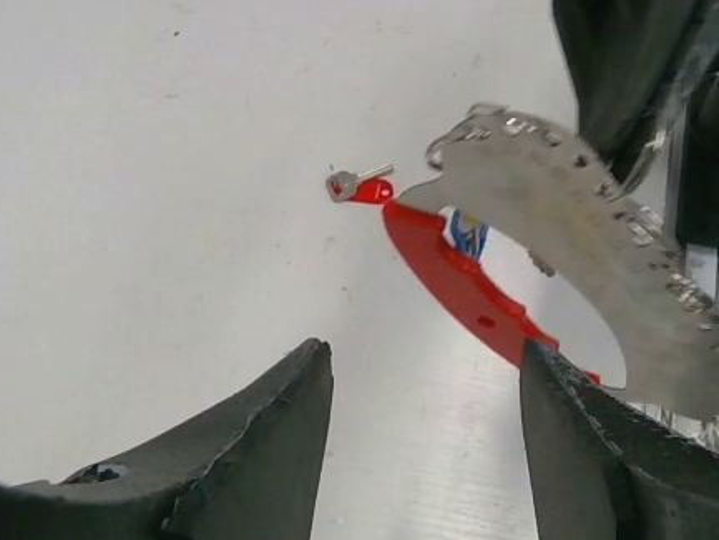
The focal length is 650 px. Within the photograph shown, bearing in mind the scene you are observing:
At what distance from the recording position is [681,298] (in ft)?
0.539

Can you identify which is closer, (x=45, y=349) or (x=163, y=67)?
(x=45, y=349)

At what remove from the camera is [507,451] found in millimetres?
401

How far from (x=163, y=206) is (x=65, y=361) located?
133 millimetres

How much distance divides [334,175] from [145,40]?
242 mm

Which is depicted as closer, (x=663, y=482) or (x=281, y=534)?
(x=663, y=482)

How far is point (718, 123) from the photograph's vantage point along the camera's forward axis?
1.440 feet

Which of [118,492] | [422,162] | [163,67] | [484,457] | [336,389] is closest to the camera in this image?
[118,492]

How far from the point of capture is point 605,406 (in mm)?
97

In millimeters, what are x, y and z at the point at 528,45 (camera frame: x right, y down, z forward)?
(146, -193, 548)

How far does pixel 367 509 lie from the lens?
0.398m

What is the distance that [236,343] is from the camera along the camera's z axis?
461 mm

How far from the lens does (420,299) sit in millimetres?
455

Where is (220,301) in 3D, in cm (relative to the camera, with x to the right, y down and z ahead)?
(-9.8, 2.3, 47.8)

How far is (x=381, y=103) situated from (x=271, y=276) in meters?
0.174

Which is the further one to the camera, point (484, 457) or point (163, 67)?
point (163, 67)

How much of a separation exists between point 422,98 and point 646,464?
0.491 m

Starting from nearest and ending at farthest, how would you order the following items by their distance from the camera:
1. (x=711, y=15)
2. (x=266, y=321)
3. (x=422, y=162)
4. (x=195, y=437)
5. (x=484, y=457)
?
(x=195, y=437) < (x=711, y=15) < (x=484, y=457) < (x=266, y=321) < (x=422, y=162)

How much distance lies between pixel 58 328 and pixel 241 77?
9.92 inches

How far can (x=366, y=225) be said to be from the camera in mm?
489

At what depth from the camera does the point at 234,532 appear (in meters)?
0.079

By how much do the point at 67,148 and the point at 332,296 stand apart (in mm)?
270

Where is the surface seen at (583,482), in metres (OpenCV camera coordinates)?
(0.030, 0.028, 0.084)
